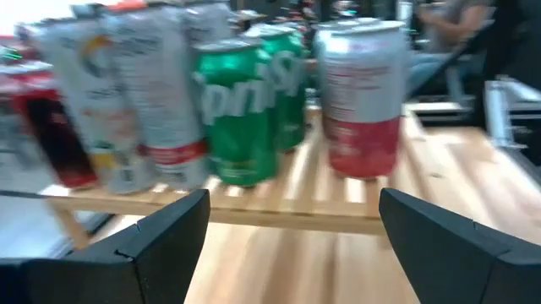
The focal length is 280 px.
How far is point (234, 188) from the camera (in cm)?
25.7
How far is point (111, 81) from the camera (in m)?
0.222
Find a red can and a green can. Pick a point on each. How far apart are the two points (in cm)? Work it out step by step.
Red can: at (35, 96), depth ~ 23.4 cm
Green can: at (232, 75), depth ~ 20.1 cm
Gap across the image ~ 17.5 cm
Depth gap = 23.4 - 20.1 = 3.3 cm
Total distance = sqrt(gap across the image**2 + depth gap**2) = sqrt(17.5**2 + 3.3**2) = 17.8 cm
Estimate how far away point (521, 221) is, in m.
0.396
